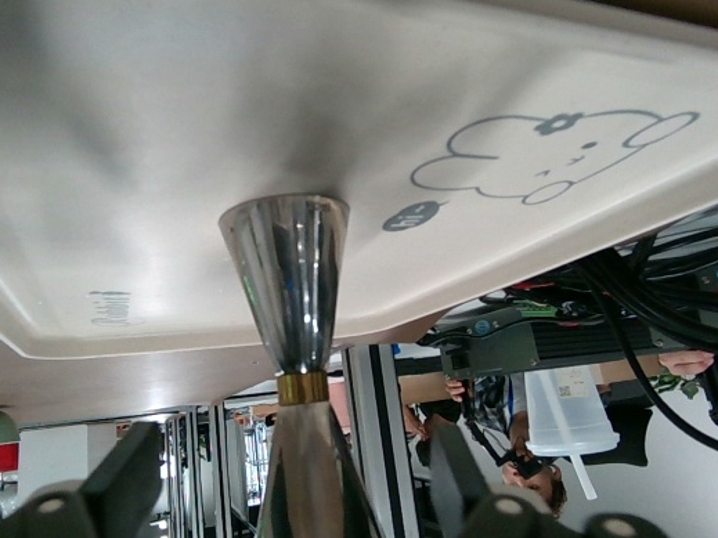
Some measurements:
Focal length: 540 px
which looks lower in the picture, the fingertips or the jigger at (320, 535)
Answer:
the jigger at (320, 535)
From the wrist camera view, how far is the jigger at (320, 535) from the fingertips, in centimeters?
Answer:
3.7
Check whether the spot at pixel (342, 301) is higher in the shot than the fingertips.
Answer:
yes
